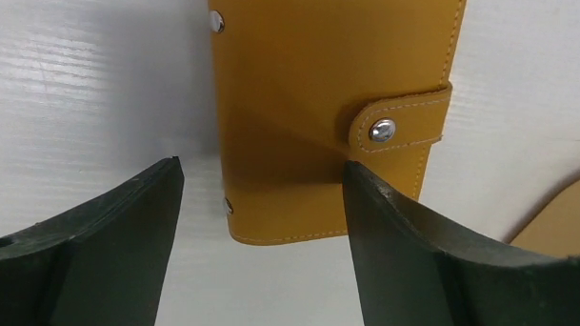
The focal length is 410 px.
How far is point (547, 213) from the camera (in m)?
0.202
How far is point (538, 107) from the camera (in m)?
0.179
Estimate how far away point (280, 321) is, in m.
0.218
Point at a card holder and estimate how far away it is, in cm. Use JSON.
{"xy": [336, 23], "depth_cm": 12.5}
